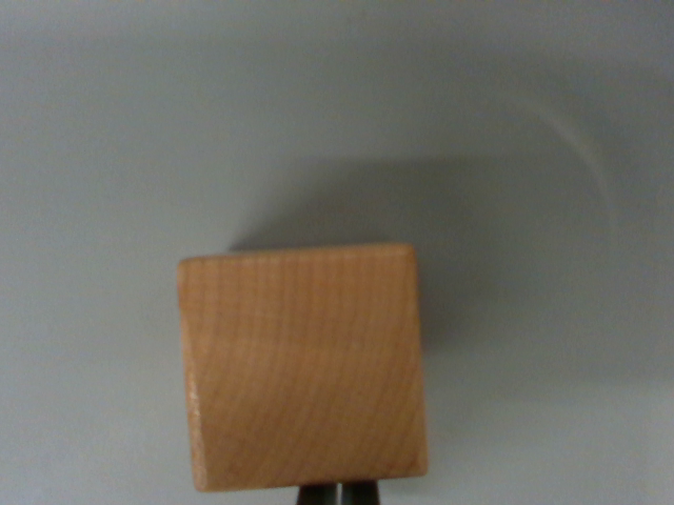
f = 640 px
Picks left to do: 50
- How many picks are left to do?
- 50 picks
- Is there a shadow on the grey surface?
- Yes, a soft shadow falls on the grey surface.
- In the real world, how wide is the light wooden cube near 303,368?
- Approx. 4.4cm
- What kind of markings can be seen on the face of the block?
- Fine wood grain lines
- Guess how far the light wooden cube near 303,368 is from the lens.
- Approx. 11.8cm
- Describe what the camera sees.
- A wooden block with slightly rounded edges sits in front of a plain, pale grey surface. A soft shadow falls on the surface beside it, and dark gripper tips show at the bottom edge of the photo.
